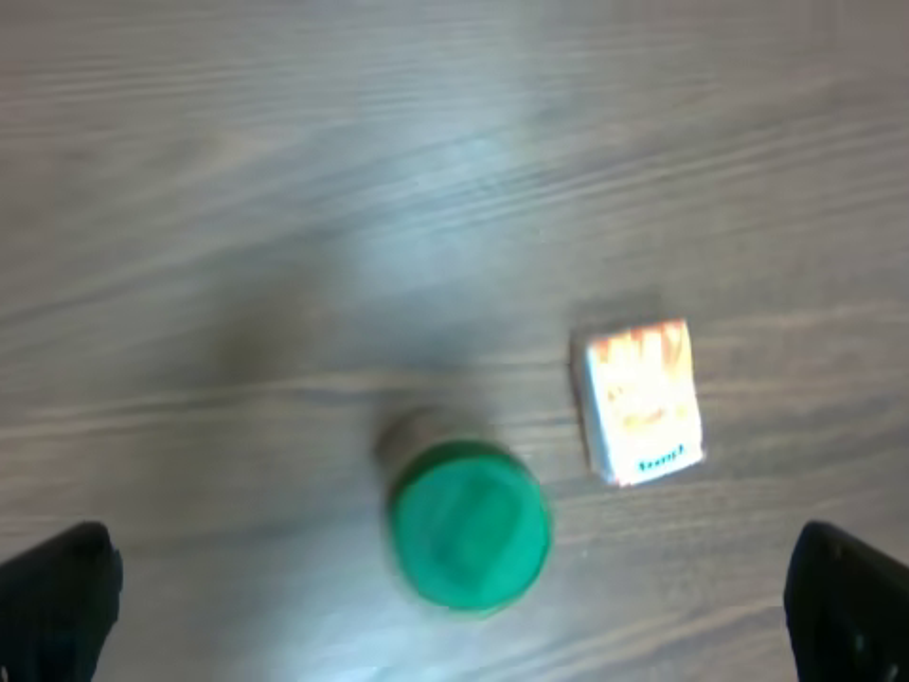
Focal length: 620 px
Q: How wide is the ribbed green cap, so I know how far to open the claw in inches? Answer in a sentence.
A: The span of the ribbed green cap from edge to edge is 2.5 inches.
